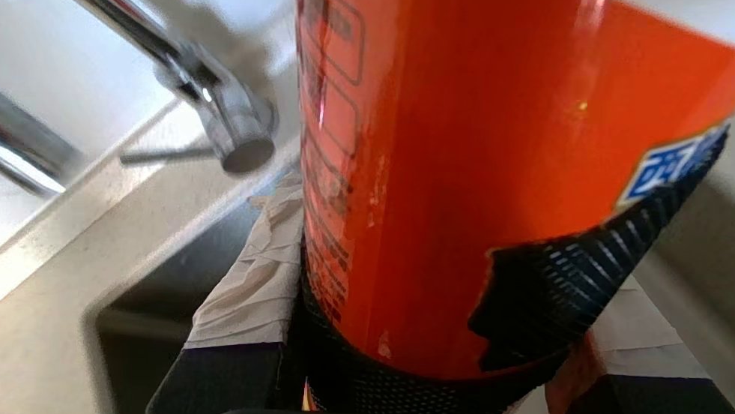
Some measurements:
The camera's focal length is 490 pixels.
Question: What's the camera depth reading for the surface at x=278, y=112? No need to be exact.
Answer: Approximately 46 cm.

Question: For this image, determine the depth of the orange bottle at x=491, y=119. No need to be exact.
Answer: Approximately 5 cm.

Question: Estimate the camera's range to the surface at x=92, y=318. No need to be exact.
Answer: Approximately 47 cm.

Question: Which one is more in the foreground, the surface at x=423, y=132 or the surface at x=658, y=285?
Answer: The surface at x=423, y=132.

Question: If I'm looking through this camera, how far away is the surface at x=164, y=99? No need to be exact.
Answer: Approximately 46 cm.

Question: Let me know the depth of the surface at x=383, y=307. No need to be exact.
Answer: Approximately 7 cm.

